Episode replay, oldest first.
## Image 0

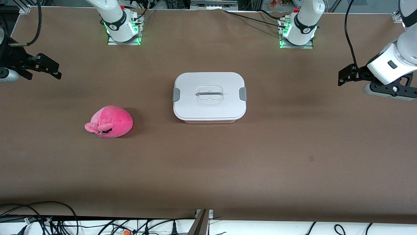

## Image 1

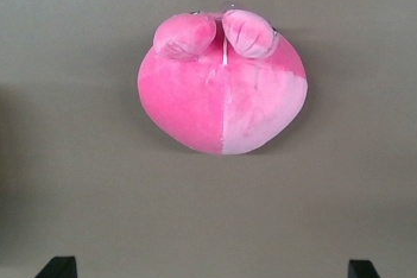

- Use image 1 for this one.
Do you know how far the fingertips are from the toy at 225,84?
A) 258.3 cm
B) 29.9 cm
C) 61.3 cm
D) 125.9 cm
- B)
